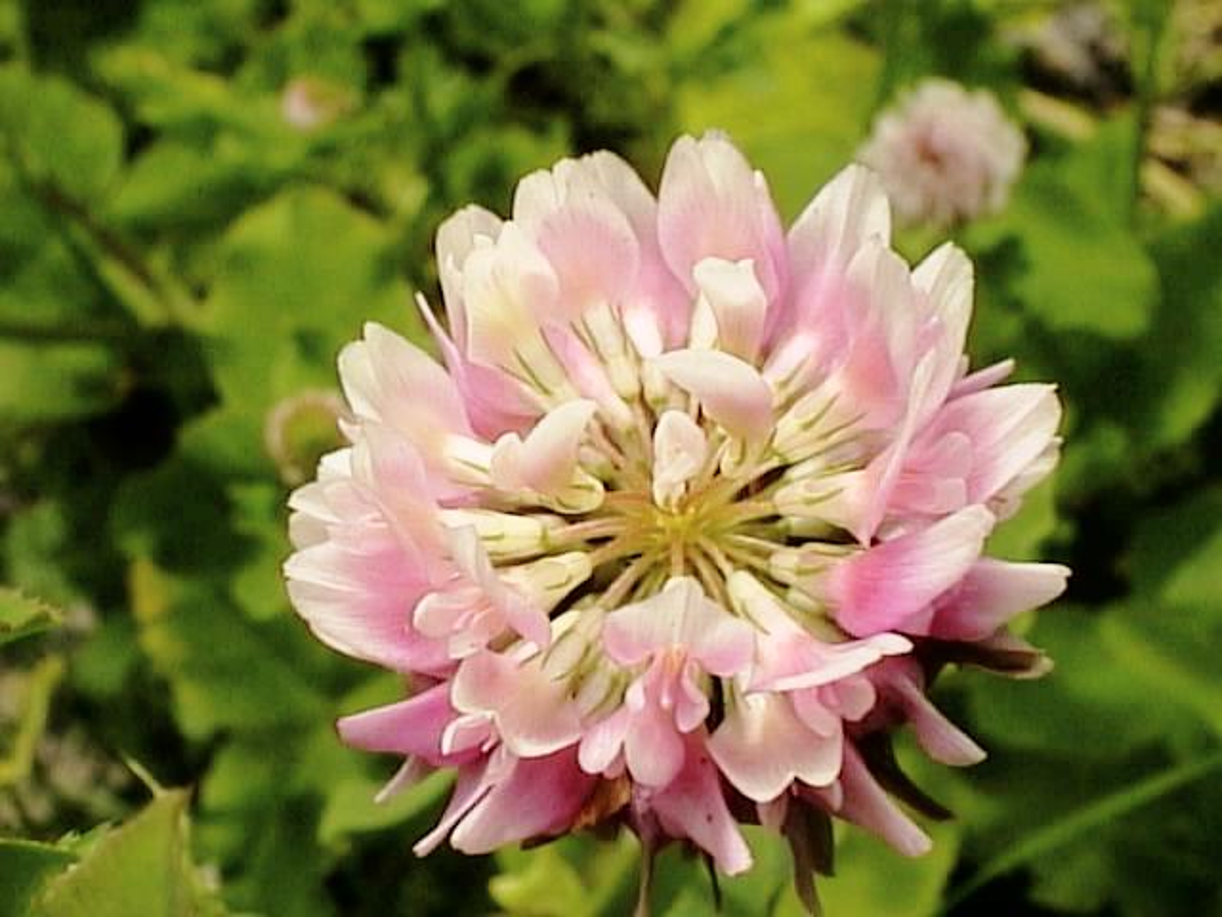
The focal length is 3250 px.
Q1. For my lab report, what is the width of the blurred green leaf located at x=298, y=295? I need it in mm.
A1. My estimate is 11mm.

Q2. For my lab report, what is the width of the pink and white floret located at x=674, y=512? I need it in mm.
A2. My estimate is 21mm.

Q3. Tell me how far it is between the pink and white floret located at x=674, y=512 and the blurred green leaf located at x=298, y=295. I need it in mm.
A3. Roughly 61mm in a straight line.

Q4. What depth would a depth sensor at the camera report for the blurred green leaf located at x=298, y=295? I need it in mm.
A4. Maybe 155mm.

